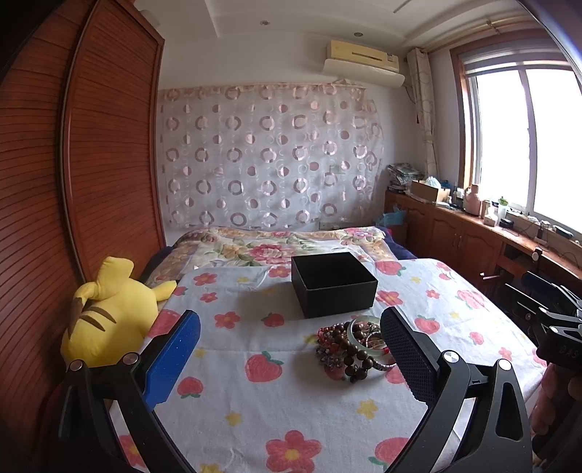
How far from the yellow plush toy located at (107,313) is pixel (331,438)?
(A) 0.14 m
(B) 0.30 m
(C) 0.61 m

C

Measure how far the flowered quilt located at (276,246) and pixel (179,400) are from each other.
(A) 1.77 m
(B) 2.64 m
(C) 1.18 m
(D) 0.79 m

C

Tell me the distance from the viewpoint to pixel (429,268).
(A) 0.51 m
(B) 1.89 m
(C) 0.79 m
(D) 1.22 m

A

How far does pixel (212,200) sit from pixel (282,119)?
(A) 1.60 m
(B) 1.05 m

B

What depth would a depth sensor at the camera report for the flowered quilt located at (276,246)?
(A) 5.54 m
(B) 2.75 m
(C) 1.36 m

C

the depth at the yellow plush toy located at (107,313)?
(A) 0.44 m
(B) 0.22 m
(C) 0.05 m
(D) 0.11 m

A

